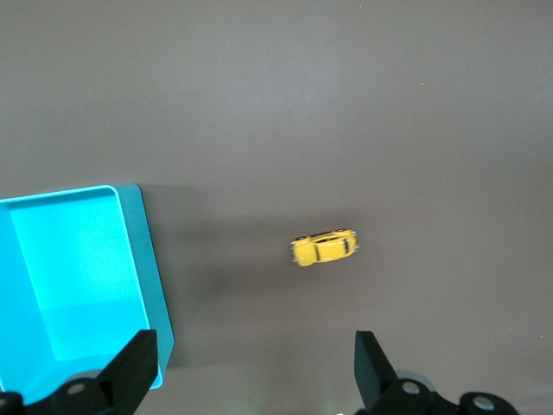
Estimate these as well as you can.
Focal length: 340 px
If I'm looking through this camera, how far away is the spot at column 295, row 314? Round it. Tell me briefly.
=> 24 in or so.
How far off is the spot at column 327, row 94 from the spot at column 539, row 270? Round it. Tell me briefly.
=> The distance is about 20 in.
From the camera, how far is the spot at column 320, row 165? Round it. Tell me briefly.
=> Its depth is about 22 in.
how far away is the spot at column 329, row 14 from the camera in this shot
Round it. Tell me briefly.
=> Around 20 in.
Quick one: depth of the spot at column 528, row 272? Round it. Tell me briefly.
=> It's roughly 24 in from the lens.
